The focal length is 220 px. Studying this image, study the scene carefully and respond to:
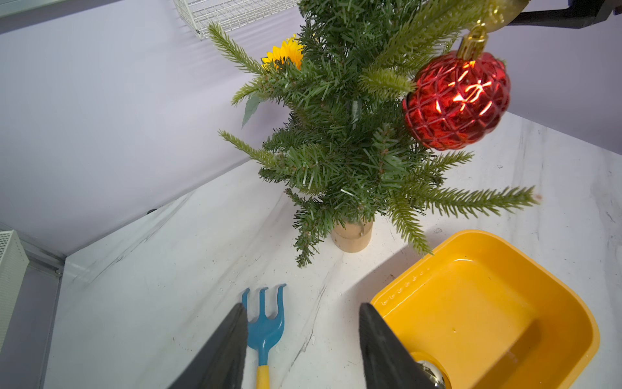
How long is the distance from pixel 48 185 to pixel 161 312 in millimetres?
339

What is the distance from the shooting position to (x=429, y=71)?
0.130 m

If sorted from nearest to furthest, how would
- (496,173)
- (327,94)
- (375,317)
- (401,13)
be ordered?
(375,317), (401,13), (327,94), (496,173)

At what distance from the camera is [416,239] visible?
0.630 ft

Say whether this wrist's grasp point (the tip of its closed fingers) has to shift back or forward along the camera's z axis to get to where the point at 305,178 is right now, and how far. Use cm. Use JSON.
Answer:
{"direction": "forward", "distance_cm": 9.0}

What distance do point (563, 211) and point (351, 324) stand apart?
1.418ft

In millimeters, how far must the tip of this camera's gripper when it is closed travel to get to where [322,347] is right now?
282

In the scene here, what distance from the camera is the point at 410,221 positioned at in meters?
0.197

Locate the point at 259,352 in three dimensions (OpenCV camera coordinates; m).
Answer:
(-0.068, 0.218, 0.315)

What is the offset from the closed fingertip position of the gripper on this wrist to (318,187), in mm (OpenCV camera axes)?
(10, -54, 96)

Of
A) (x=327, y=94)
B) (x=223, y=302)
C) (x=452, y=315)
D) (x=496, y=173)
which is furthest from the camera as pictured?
(x=496, y=173)

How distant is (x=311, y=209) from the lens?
200mm

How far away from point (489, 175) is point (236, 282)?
556mm

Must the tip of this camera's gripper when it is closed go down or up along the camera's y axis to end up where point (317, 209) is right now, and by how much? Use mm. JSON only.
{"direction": "up", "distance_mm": 35}

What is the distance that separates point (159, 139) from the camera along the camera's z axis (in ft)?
1.625

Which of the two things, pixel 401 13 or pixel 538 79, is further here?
pixel 538 79

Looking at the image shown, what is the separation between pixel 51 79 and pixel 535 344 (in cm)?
81.2

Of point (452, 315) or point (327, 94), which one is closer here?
point (327, 94)

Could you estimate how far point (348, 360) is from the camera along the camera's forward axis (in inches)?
12.18

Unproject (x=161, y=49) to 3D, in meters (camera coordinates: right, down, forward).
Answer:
(-0.275, -0.253, 0.411)

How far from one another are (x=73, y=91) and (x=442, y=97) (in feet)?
1.844

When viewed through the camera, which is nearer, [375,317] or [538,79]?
[375,317]

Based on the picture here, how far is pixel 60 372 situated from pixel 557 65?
3.759 feet

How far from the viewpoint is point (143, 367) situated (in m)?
0.341

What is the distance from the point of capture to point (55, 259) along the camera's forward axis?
50.0 cm

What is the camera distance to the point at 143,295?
1.355 feet

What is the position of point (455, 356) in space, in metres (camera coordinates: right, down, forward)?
(0.201, 0.208, 0.293)
